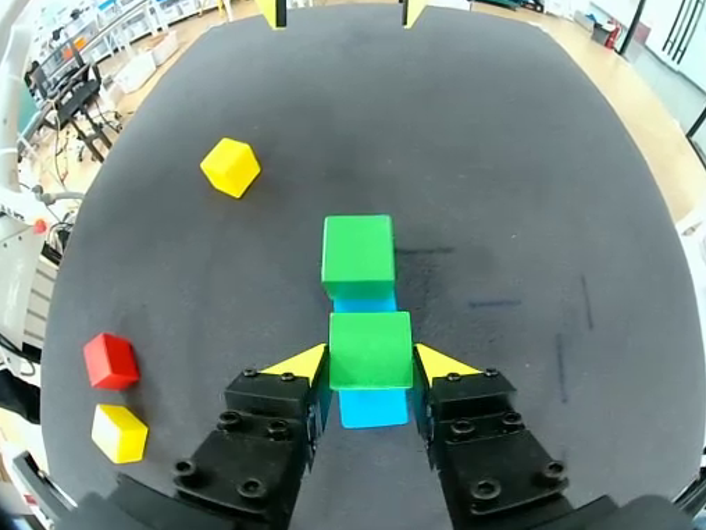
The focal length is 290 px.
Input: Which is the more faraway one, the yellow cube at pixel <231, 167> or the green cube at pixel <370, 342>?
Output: The yellow cube
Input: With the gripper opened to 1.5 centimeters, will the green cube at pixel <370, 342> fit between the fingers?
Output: No
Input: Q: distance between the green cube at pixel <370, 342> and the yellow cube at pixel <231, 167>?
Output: 16.0 centimeters
